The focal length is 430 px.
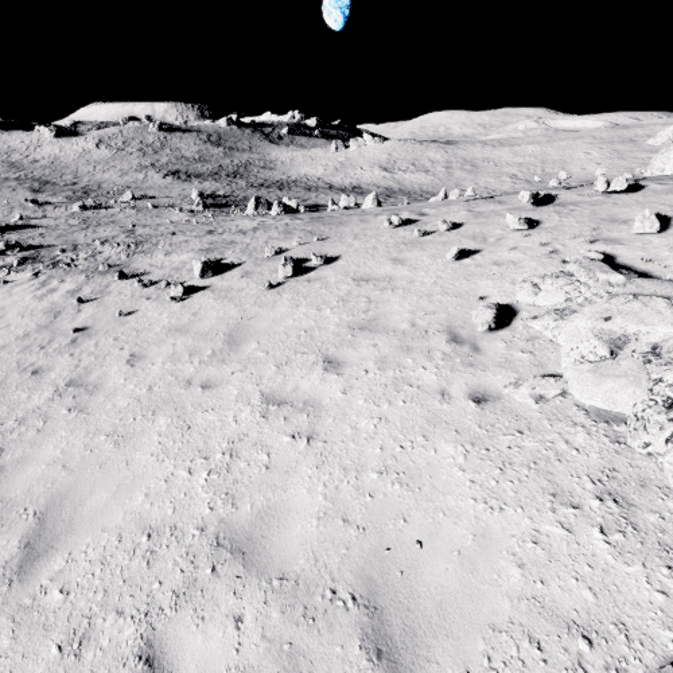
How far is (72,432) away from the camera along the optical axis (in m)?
6.61

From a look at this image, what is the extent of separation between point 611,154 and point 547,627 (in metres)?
75.2

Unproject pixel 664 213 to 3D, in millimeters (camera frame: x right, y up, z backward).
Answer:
(6735, 2542, -8802)

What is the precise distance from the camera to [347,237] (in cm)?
1284

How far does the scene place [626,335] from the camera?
5.18m

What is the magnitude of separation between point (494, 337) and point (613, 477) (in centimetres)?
267

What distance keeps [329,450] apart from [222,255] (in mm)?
10344

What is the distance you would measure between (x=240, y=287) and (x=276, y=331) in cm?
313

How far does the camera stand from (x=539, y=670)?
306 cm

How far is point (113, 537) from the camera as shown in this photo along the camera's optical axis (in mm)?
4831

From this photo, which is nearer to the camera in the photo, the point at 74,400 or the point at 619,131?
the point at 74,400

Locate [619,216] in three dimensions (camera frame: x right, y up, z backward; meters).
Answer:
(6.10, 2.61, -9.22)

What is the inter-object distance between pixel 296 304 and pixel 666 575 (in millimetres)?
7127

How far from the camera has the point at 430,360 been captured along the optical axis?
20.6ft

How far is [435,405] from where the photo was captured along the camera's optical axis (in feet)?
17.8

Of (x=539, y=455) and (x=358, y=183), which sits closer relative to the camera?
(x=539, y=455)

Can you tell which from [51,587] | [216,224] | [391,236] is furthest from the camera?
[216,224]

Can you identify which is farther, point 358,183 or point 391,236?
point 358,183

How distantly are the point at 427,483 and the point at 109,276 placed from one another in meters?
13.4

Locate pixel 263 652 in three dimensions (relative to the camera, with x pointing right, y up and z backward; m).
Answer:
(-0.60, -2.57, -3.57)

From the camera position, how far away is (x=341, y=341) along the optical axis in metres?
7.35

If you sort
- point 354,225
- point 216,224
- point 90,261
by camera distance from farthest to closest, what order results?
1. point 216,224
2. point 90,261
3. point 354,225

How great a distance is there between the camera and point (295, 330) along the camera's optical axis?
8.06m
